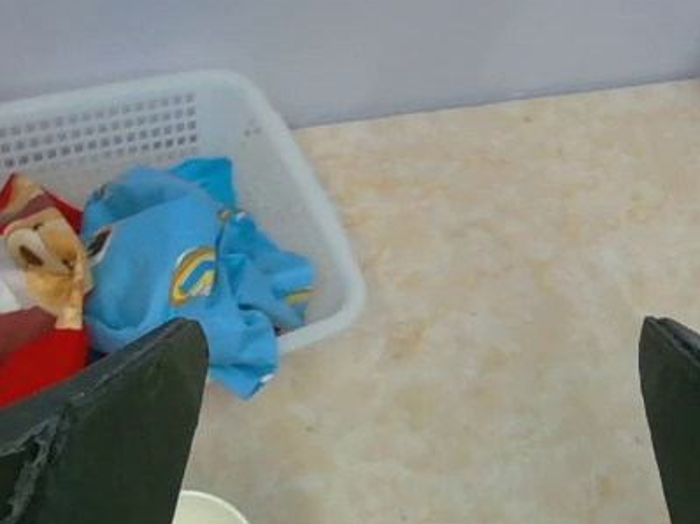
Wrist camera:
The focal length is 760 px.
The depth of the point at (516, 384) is 0.660 metres.
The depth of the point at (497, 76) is 0.823 metres.
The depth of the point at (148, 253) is 0.497 metres.
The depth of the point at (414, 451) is 0.611 metres.
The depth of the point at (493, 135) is 0.824 metres.
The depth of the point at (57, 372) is 0.467 metres.
